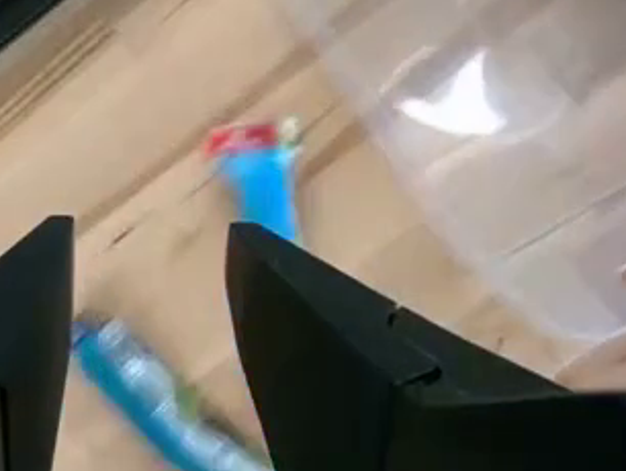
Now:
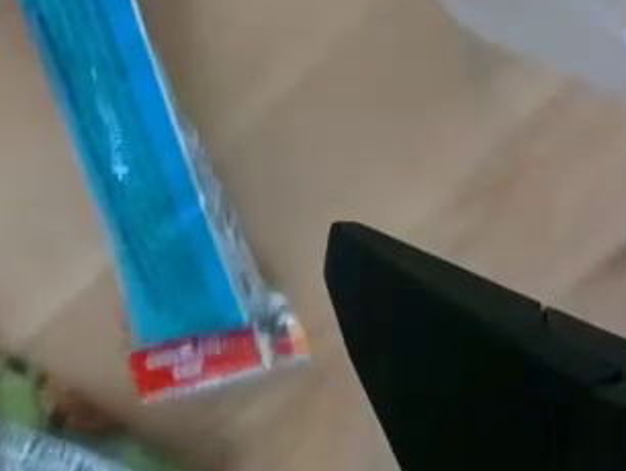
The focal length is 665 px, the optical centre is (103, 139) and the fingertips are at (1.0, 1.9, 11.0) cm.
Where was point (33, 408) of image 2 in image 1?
[199, 411]
